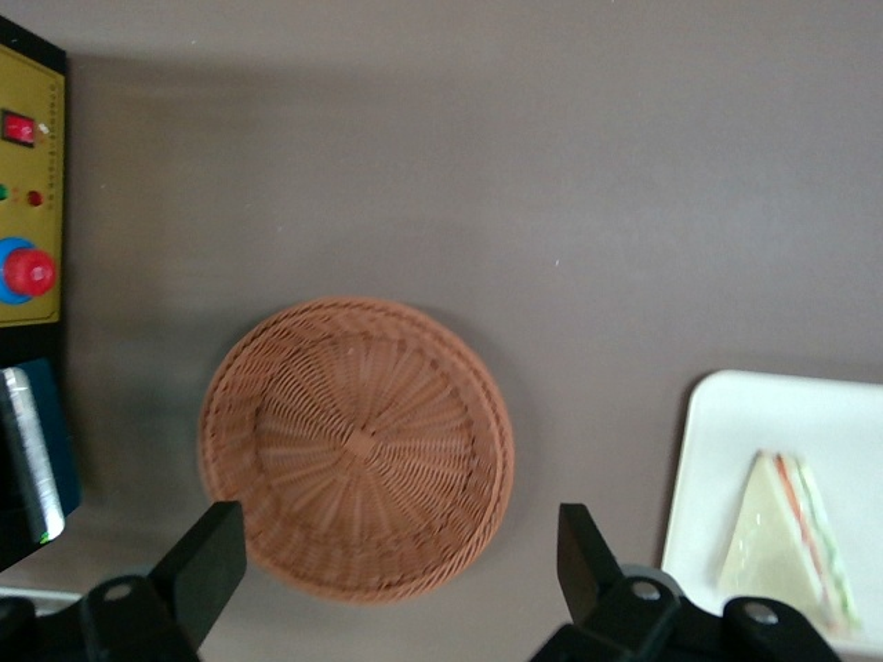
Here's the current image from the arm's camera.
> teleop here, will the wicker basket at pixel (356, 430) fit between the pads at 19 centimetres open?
No.
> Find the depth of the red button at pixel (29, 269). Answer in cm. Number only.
45.7
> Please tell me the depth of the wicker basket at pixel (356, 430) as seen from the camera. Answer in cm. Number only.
52.3
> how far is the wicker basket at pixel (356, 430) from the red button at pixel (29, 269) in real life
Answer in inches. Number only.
12.4
